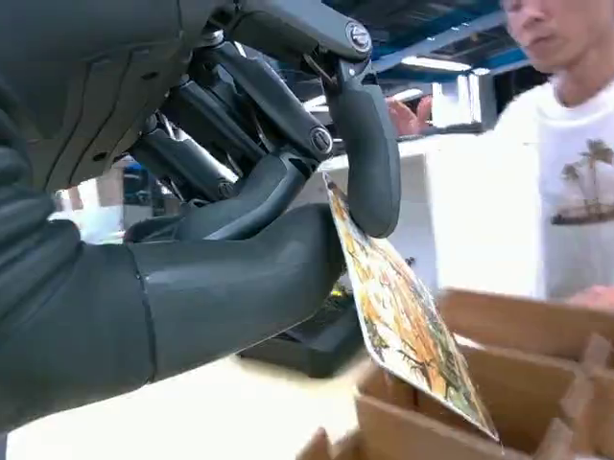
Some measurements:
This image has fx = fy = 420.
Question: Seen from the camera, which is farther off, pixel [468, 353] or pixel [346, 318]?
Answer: Pixel [346, 318]

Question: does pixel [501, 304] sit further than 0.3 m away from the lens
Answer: No

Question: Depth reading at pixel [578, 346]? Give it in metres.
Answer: 0.190 m

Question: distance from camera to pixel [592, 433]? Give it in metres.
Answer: 0.163 m

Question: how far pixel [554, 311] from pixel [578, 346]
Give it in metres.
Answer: 0.019 m

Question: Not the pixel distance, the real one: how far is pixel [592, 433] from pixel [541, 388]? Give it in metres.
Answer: 0.025 m

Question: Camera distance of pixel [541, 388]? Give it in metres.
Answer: 0.181 m

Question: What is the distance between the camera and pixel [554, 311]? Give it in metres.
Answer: 0.196 m

